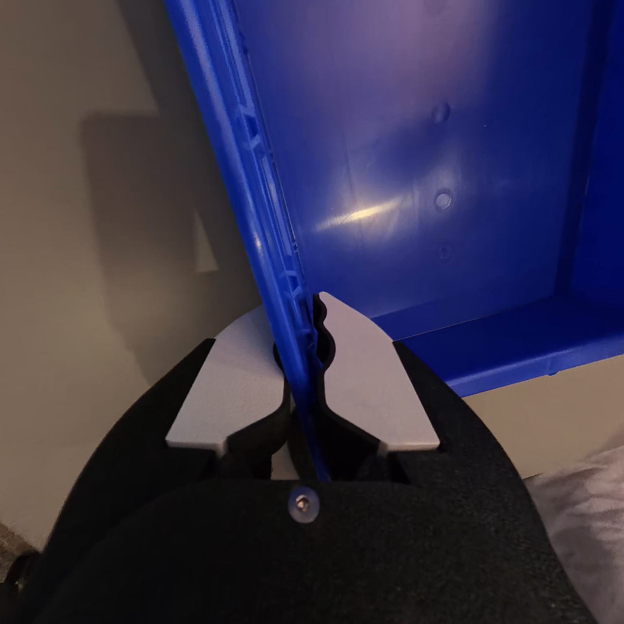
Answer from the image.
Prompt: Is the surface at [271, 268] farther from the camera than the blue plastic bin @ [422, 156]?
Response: No

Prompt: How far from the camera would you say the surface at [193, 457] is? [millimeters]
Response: Approx. 60 millimeters

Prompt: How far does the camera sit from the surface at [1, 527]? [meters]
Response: Approx. 1.177 meters

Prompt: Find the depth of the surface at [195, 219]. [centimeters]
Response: Approx. 15.1 centimeters

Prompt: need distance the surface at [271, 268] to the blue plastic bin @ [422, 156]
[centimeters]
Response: Approx. 12.9 centimeters

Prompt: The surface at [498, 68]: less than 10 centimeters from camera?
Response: No

